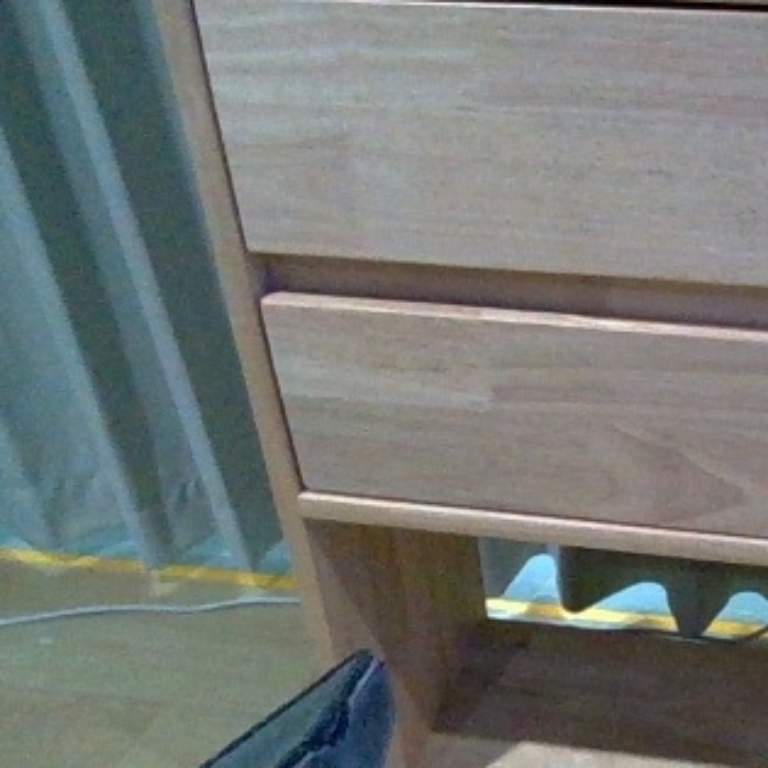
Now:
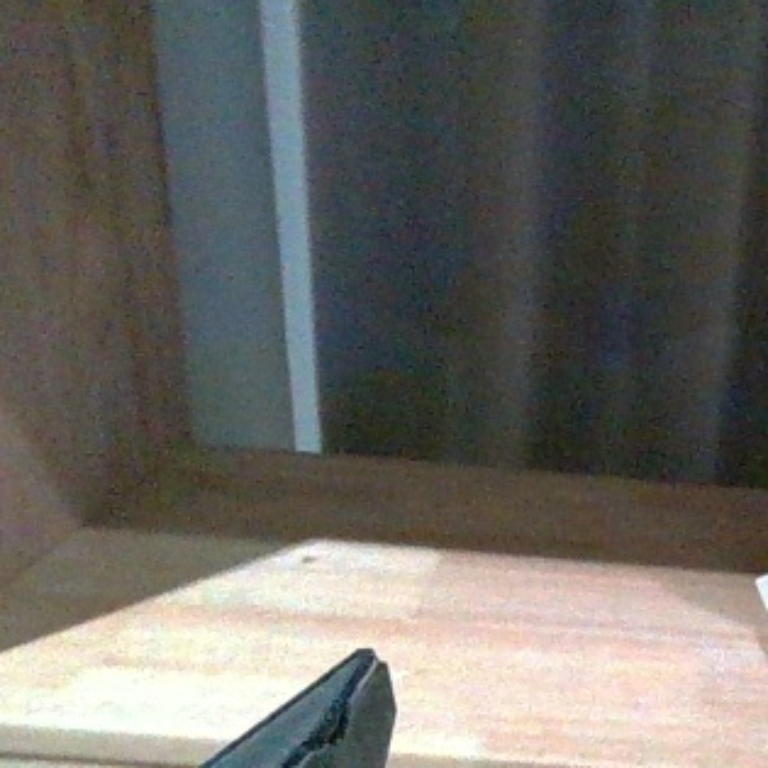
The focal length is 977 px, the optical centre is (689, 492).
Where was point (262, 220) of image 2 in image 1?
out of view
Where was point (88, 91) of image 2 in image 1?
out of view
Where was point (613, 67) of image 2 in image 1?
out of view
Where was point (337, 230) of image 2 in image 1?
out of view
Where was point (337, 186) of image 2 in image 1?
out of view
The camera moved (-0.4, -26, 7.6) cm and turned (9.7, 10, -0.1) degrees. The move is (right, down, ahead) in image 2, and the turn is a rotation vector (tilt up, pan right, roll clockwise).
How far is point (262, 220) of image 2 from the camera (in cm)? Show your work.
In image 1: out of view, so can't triangulate
Depth ≈ 64.7 cm
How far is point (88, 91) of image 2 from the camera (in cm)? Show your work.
In image 1: out of view, so can't triangulate
Depth ≈ 50.6 cm
